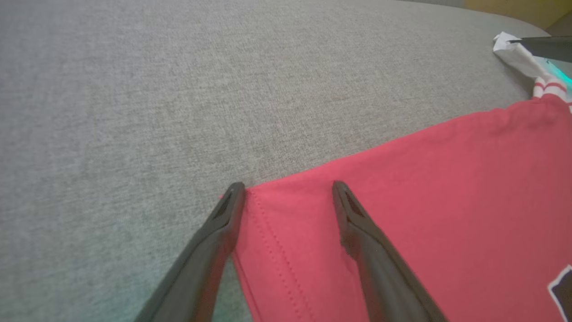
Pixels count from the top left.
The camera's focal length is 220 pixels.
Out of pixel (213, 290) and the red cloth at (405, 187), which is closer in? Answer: pixel (213, 290)
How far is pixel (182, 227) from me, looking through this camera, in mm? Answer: 88 mm
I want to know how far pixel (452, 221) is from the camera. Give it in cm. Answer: 11.2 cm
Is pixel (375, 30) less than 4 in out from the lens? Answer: no
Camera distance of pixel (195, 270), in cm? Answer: 6.3 cm
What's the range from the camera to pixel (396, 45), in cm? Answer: 17.8 cm
